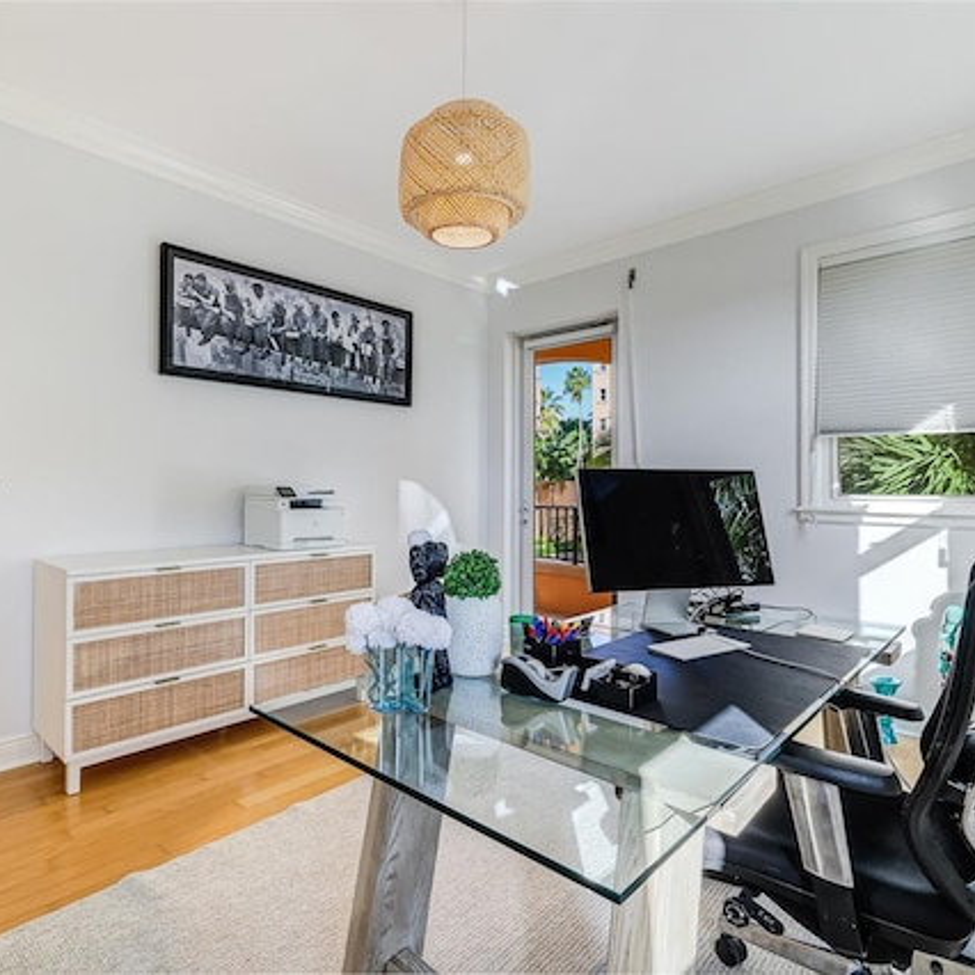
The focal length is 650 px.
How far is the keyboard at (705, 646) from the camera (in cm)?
185.5
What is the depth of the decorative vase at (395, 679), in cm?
140.2
